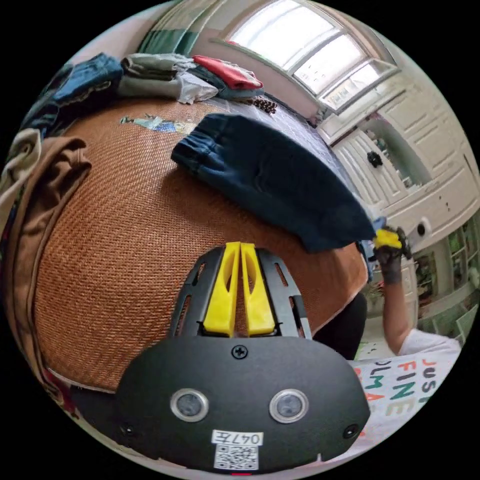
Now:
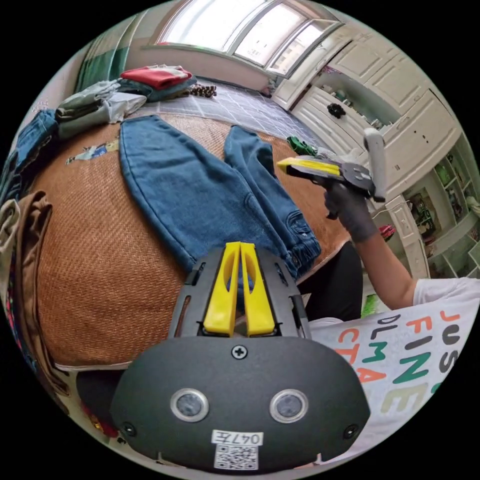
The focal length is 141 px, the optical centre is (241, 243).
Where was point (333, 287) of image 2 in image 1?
[341, 331]
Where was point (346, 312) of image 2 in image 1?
[347, 355]
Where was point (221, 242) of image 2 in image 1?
hidden
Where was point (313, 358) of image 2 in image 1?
on the gripper
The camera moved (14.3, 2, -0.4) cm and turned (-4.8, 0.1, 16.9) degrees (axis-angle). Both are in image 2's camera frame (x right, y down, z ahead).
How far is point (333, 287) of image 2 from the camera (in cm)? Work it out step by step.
Same point in image 1: (341, 331)
Lens distortion: too large to triangulate
Depth by eye: about 45.1 cm
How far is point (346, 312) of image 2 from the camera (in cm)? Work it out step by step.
Same point in image 1: (347, 355)
Lens distortion: too large to triangulate
Depth by eye: about 38.2 cm
